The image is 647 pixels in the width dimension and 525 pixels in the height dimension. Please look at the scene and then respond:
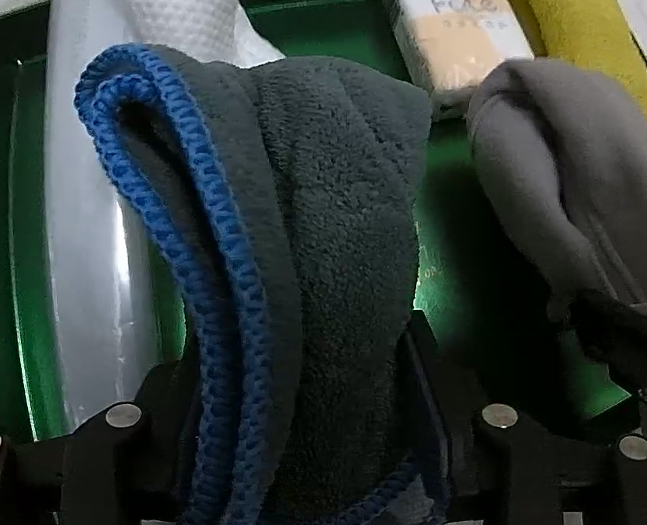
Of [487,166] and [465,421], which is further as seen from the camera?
[487,166]

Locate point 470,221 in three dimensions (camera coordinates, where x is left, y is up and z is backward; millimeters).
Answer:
(-58, 15, -181)

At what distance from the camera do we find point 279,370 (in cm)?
7.8

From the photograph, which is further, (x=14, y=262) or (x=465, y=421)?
(x=14, y=262)

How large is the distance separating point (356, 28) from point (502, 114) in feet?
0.292

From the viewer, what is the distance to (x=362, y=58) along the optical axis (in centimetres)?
18.8

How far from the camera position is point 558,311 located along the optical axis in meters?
0.147

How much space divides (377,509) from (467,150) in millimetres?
143

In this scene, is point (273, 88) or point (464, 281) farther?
point (464, 281)

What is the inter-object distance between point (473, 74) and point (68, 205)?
0.495ft

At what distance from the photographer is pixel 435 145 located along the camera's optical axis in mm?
185

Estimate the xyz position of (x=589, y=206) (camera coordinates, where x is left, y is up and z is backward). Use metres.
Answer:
(-0.080, 0.014, -0.127)

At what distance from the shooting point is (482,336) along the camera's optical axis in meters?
0.173

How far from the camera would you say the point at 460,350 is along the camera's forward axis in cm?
17.1

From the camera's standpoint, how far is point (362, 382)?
95 millimetres

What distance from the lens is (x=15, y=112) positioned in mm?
169

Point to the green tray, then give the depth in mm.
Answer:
[2,178], 158 mm

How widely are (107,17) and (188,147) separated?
0.104 metres
